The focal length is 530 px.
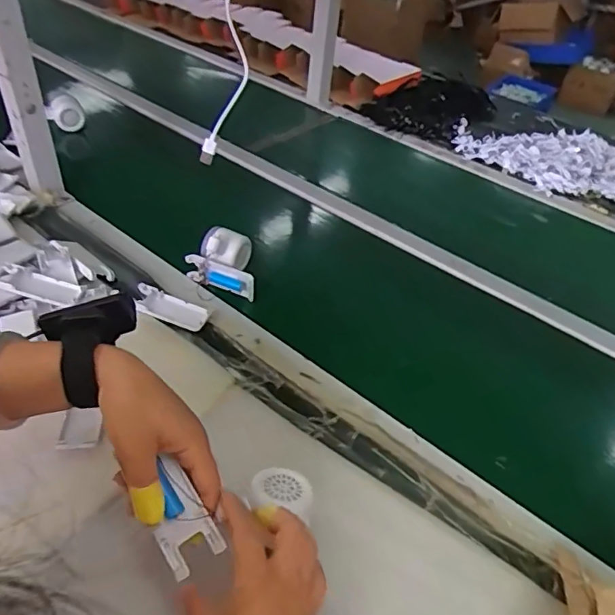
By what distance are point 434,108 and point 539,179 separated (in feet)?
1.180

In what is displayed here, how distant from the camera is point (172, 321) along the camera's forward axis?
663 millimetres

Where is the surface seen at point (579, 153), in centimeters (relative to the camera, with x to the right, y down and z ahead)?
(54.9, -31.2, 106.2)

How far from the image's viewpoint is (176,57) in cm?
153.1

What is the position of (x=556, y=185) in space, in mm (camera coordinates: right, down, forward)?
(490, -240, 1035)

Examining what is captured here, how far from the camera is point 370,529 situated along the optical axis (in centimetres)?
48.6

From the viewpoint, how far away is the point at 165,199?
1252 millimetres

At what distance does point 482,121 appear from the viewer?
4.272ft

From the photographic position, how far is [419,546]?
0.480 meters

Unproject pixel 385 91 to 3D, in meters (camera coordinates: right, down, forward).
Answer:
(0.189, -0.522, 1.269)

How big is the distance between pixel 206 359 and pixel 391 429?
229 mm

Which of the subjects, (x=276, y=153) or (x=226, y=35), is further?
(x=226, y=35)

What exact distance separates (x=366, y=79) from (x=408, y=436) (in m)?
0.965

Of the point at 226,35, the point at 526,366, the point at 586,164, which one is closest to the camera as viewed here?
the point at 526,366

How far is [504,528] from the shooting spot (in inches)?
20.01

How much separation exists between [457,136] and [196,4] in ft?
3.249

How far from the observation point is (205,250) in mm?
713

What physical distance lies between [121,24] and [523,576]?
65.67 inches

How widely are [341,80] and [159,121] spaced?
45.2cm

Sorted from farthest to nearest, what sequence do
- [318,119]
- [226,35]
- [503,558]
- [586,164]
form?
[226,35] → [318,119] → [586,164] → [503,558]

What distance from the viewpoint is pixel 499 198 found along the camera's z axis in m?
1.004

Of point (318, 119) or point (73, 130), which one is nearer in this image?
point (73, 130)
